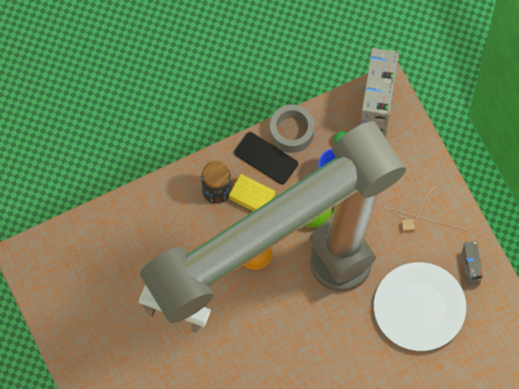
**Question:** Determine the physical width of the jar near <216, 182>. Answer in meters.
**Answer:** The true width of the jar near <216, 182> is 0.07m.

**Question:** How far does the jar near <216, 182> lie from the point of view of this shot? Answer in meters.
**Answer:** The jar near <216, 182> appears at a camera distance of 5.37m.

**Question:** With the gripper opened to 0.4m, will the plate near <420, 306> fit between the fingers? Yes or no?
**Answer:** Yes.

